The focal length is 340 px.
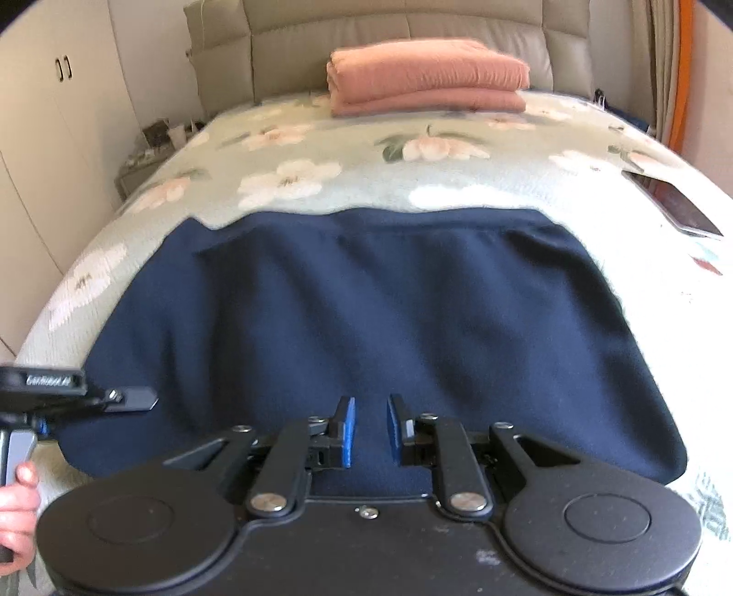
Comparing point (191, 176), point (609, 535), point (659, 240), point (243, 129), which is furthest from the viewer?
point (243, 129)

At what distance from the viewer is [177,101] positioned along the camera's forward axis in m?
1.34

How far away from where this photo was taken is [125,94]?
1.20 m

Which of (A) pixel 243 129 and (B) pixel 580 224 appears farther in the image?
(A) pixel 243 129

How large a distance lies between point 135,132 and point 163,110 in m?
0.21

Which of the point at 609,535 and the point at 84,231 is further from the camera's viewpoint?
the point at 84,231

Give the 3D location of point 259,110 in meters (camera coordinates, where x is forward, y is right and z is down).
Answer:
(1.165, -0.459, -0.877)

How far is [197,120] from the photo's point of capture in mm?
1417

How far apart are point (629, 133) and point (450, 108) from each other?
0.75 m

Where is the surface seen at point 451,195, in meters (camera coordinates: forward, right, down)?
(0.523, 0.132, -0.209)

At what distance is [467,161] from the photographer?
619 millimetres

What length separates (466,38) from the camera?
1.11 metres

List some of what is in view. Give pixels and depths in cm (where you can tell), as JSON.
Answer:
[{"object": "pink folded blanket", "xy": [425, 77], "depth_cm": 84.7}, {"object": "navy garment", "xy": [366, 312]}, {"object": "bed", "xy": [320, 151], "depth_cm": 71.3}]

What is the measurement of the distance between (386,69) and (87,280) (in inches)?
38.16

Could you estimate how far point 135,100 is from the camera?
1.27 m

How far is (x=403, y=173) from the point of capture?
0.59 meters

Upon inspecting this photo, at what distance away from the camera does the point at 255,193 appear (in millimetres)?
597

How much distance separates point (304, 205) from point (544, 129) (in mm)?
768
